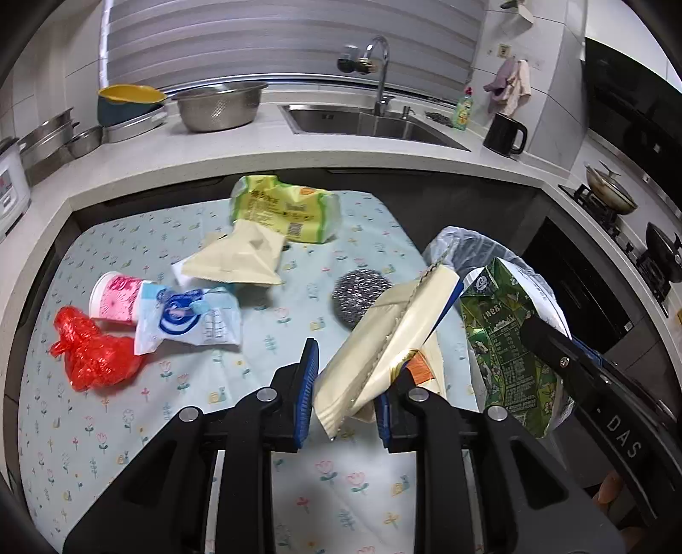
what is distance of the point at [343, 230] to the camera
I'd say 41.6 centimeters.
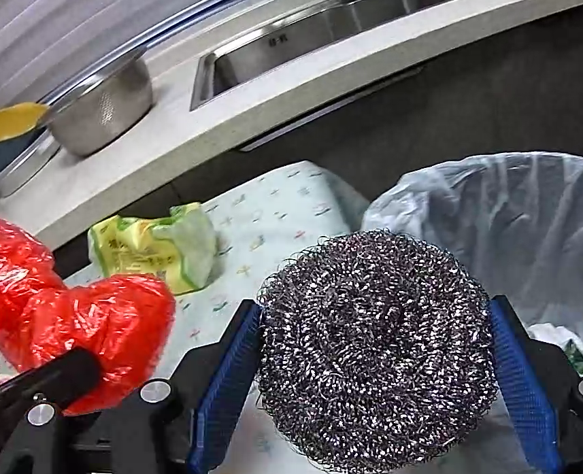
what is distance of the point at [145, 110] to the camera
I'd say 75.0 centimeters.
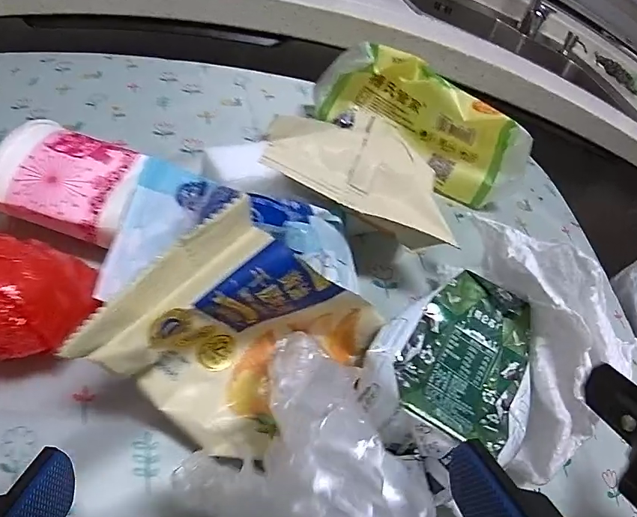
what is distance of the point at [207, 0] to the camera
I'd say 41.2 centimeters.
